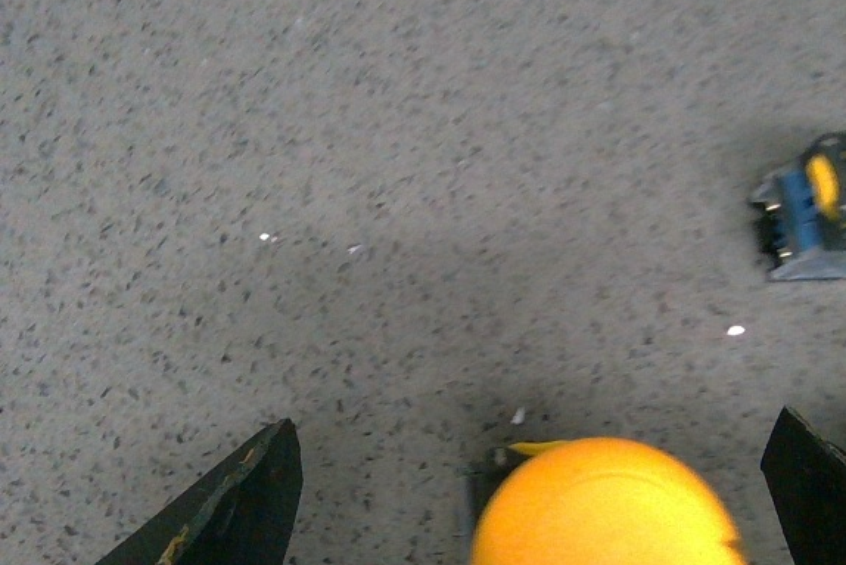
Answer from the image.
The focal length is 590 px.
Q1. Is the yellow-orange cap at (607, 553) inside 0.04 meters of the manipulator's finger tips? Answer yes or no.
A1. yes

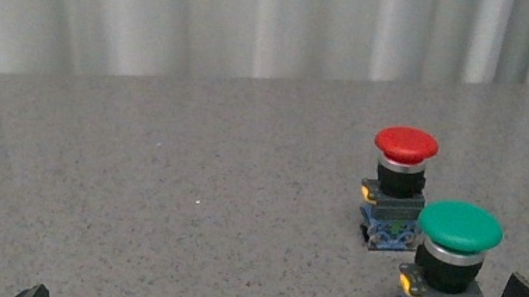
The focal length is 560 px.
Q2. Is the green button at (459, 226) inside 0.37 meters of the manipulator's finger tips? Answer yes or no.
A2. yes

